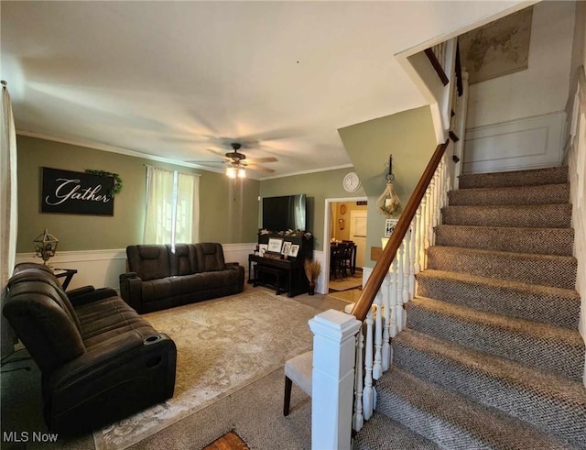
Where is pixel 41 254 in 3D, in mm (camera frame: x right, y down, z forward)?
(-3400, 396, 3244)

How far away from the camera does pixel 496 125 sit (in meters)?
2.96

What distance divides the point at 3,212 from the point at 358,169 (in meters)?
3.26

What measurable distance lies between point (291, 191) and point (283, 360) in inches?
149

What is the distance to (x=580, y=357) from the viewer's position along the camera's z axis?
3.78 feet

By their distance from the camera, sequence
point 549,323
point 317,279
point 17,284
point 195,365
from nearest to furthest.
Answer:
point 549,323
point 17,284
point 195,365
point 317,279

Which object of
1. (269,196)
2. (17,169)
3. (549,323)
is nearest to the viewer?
(549,323)

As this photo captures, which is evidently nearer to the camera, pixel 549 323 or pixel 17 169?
pixel 549 323

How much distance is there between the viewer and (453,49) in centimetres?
221

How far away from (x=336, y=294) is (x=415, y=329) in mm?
3458

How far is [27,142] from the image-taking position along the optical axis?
3361 millimetres

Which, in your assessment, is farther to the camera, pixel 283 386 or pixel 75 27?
pixel 283 386

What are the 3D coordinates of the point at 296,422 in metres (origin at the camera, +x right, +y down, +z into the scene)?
(0.02, 1.43, 1.74)

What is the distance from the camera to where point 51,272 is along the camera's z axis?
254 centimetres

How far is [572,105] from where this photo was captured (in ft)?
6.91

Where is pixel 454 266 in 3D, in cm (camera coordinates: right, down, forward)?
(128, 33, 190)

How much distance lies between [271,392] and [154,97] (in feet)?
9.31

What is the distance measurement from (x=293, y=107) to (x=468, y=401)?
8.15 feet

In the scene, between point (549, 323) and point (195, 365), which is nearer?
point (549, 323)

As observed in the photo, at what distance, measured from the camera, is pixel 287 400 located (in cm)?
178

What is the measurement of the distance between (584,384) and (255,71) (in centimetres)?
260

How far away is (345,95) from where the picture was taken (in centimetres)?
208

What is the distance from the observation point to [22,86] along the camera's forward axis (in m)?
2.10
